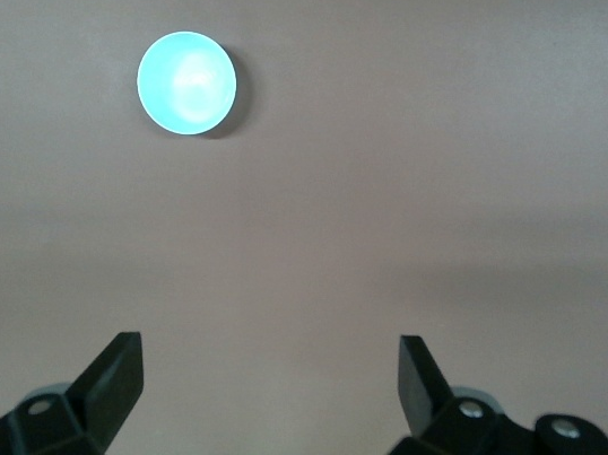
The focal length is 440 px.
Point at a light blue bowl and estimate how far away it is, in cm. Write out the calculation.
Location: (185, 73)
Endpoints: (186, 32), (186, 133)
Size in pixels = 133 − 32 = 101 px
Physical size ≈ 12.2 cm
Depth = focal length × physical size / size in pixels = 440 × 12.2 / 101 = 53.1 cm
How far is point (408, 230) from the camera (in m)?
0.57
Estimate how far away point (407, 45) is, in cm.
53.9
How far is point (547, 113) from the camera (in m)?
0.54
